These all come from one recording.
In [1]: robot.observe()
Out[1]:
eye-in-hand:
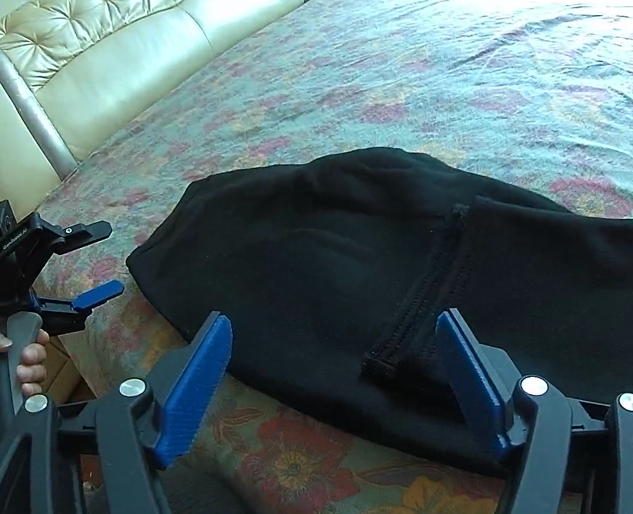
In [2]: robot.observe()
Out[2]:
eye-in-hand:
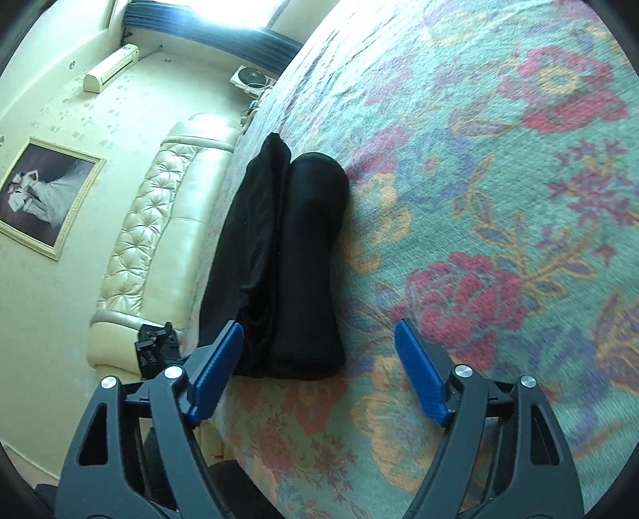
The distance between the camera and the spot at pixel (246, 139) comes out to 1215 mm.
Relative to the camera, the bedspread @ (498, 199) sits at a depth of 75 mm.
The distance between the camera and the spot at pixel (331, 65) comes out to 322 mm.
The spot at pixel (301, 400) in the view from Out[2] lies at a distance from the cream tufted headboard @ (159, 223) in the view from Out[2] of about 1470 mm.
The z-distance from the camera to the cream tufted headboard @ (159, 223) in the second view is 1236 mm.
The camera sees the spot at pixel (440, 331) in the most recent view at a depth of 89 mm.
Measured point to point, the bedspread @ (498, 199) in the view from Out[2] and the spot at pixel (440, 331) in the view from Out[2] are 58 mm apart.
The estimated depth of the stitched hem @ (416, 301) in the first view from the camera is 234 mm.
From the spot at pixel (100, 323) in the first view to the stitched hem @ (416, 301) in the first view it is 355 mm.
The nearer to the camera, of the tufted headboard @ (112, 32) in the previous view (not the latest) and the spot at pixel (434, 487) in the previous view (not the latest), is the spot at pixel (434, 487) in the previous view (not the latest).
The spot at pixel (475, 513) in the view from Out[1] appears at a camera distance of 146 mm.
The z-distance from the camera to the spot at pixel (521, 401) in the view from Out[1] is 68 mm.
